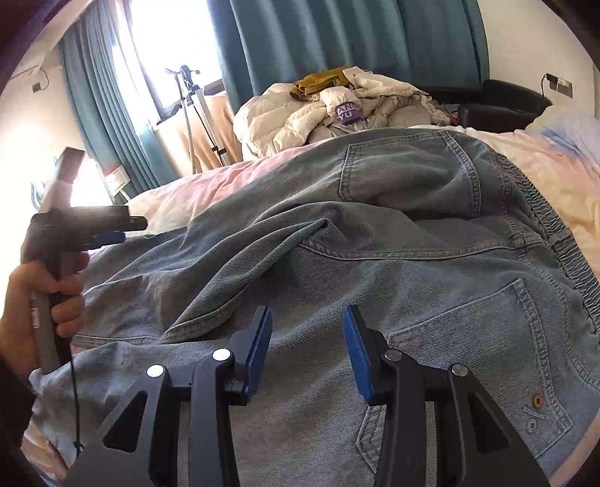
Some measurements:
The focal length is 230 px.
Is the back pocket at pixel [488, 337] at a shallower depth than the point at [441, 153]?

yes

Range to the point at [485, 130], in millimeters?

566 millimeters

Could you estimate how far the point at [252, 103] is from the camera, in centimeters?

89.3 centimeters

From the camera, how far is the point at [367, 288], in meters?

0.173 meters

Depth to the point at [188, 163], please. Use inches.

55.2 inches

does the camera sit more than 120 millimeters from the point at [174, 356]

yes

